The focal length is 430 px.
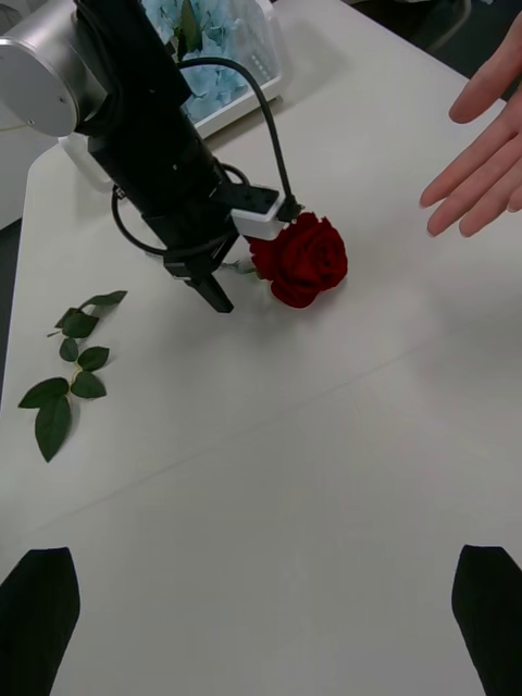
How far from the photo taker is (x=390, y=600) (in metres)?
0.289

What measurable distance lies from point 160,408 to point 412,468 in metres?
0.257

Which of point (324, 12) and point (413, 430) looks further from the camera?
point (324, 12)

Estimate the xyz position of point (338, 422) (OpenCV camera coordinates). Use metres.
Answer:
(0.072, 0.063, 0.368)

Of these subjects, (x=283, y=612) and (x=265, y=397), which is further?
(x=265, y=397)

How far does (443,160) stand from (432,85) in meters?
0.151

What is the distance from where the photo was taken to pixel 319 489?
0.346 meters

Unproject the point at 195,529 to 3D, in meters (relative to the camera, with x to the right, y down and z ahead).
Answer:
(-0.052, 0.156, 0.370)

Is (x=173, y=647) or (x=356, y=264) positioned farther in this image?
(x=356, y=264)

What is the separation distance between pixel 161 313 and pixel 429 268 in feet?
1.016

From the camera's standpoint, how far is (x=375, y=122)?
0.556 meters

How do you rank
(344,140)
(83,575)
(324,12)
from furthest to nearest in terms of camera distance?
(324,12), (344,140), (83,575)

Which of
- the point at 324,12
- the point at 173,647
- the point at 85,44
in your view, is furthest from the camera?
the point at 324,12

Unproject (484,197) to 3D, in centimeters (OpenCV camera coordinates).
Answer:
(15.6, -10.4, 28.9)

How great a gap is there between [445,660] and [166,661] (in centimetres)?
20.2

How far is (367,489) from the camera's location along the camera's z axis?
0.331 meters

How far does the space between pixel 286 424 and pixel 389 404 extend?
0.302 ft

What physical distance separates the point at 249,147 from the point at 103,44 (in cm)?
38.4

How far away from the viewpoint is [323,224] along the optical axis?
0.412 m

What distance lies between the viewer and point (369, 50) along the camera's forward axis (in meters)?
0.648

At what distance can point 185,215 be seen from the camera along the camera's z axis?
37.1 centimetres

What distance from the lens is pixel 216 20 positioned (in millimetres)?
660

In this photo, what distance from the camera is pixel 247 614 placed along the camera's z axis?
1.049 feet
